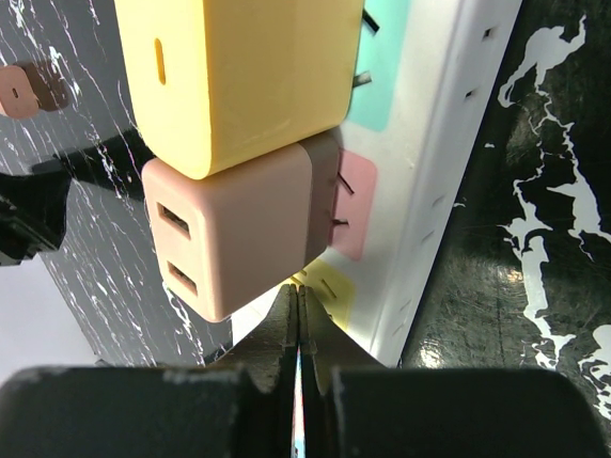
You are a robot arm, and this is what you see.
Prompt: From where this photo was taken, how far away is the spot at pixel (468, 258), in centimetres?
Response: The camera is 13.4 centimetres from the spot at pixel (468, 258).

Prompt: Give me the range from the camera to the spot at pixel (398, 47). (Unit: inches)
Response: Depth: 3.5 inches.

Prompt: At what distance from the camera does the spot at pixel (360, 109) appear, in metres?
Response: The depth is 0.102 metres.

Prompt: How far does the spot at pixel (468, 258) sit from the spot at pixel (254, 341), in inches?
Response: 3.1 inches

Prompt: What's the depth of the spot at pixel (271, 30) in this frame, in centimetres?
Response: 7.6 centimetres.

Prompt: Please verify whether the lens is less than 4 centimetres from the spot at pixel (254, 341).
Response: No.

